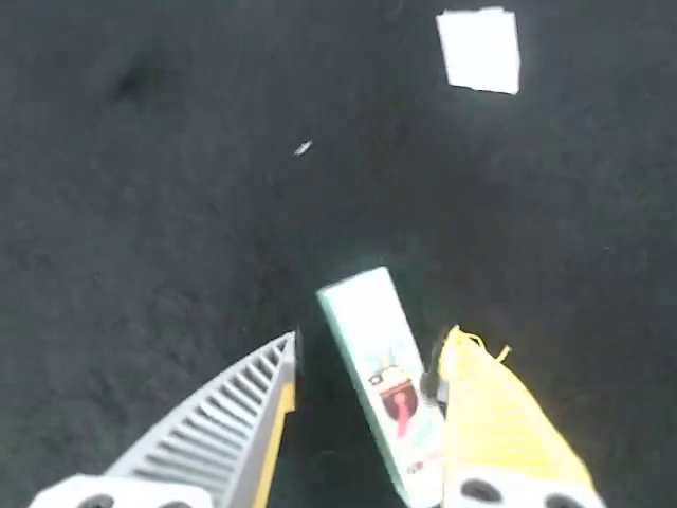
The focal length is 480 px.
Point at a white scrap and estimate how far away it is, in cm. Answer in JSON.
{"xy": [481, 50], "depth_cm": 14.7}
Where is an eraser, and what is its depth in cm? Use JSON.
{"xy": [387, 387], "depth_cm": 12.8}
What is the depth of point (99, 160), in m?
0.130
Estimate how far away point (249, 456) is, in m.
0.087
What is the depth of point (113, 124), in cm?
13.1
